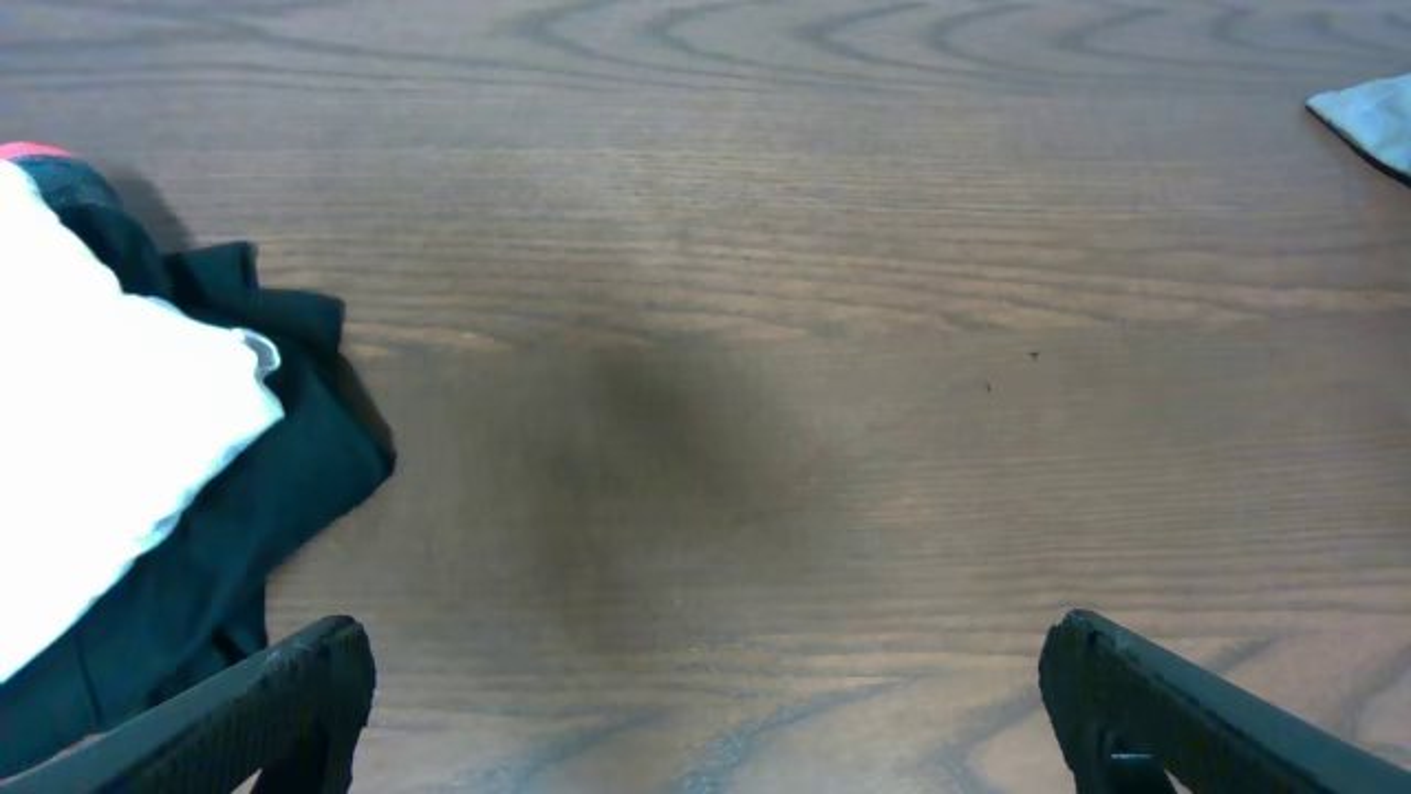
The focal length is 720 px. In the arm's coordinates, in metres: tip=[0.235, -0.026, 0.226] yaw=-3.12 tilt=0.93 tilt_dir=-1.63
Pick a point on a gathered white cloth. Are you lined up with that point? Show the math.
Gathered white cloth: at (139, 404)
Spot straight below the gripper: (644, 725)
Offset right in the image ≈ -0.190 m
Offset up in the image ≈ 0.099 m
Image right, in the arm's axes = (cos(yaw), sin(yaw)) = (cos(-3.12), sin(-3.12)) = (-1.000, -0.022)
Image up, in the arm's axes = (-sin(yaw), cos(yaw)) = (0.022, -1.000)
Move = offset right · image right + offset up · image up = -0.190 · (-1.000, -0.022) + 0.099 · (0.022, -1.000) = (0.192, -0.095) m
Goal = tip + move = (0.235, -0.026) + (0.192, -0.095) = (0.427, -0.121) m
Length of the move = √(0.192² + (-0.095)²) = 0.214 m
Lined up (within 0.02 m)? 0.214 ≥ 0.02, so no
